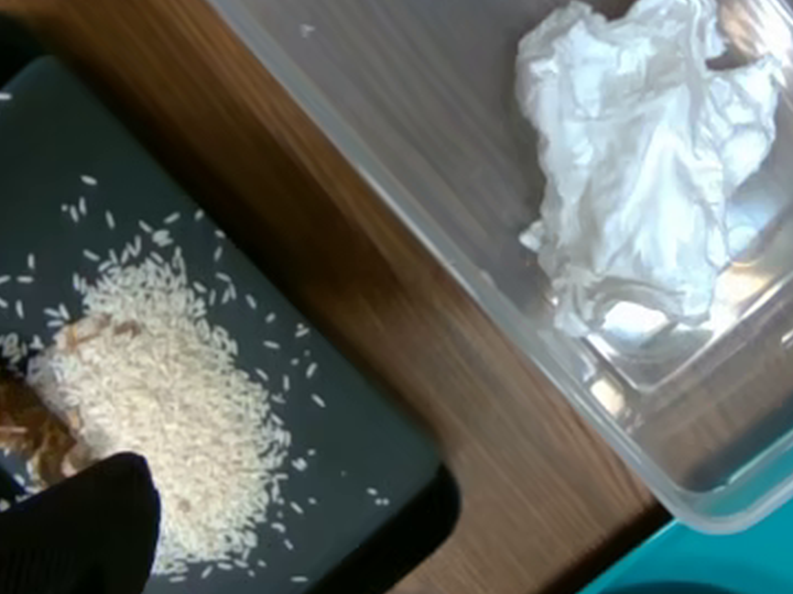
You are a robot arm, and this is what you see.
You're trying to reach the white tissue seen at column 655, row 126. Move left or right? right
Is the white tissue seen at column 655, row 126 beyond where the jaws end up after a 28 cm advance along their pointing direction? no
